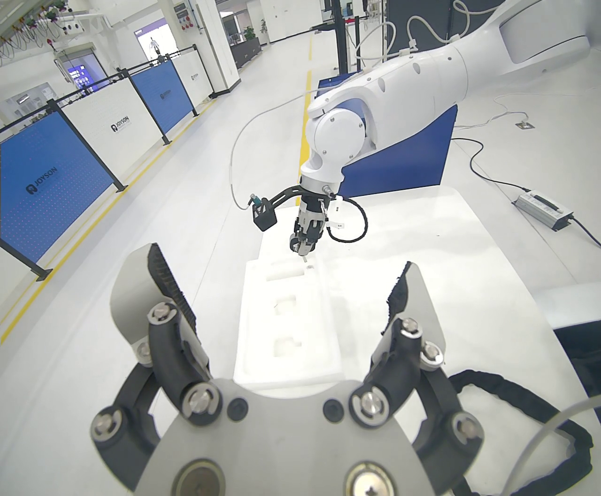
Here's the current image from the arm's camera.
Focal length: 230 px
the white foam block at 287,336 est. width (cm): 19.3
